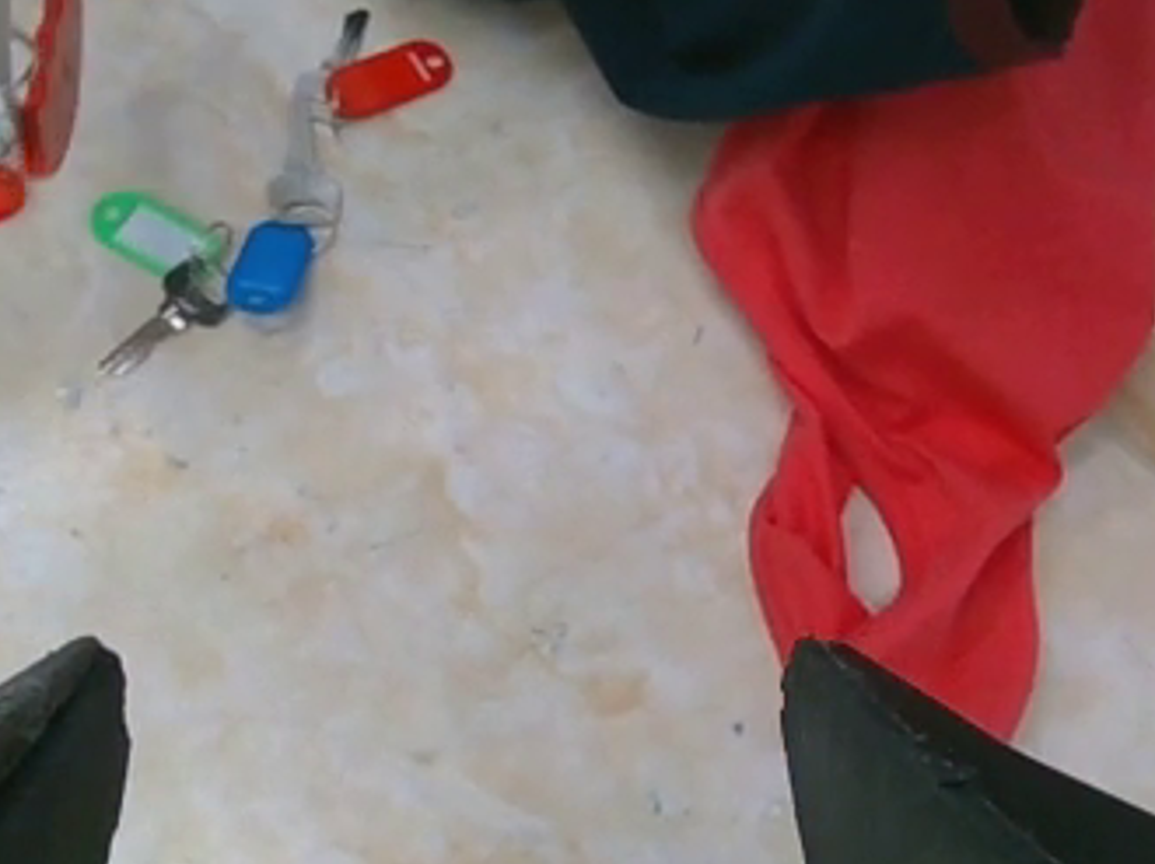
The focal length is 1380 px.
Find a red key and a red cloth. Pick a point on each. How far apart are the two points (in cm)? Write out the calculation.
Red key: pixel (404, 71), depth ≈ 48.9 cm
Red cloth: pixel (939, 253), depth ≈ 40.5 cm
Offset in the image plane ≈ 18.2 cm
Depth offset = 48.9 - 40.5 = 8.4 cm
Straight-line distance = √(offset in the image plane² + depth offset²) = √(18.2² + 8.4²) = 20.0 cm
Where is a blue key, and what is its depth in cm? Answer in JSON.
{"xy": [271, 271], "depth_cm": 44.6}
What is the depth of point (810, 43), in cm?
34.7
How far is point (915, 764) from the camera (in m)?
0.11
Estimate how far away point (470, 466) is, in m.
0.44
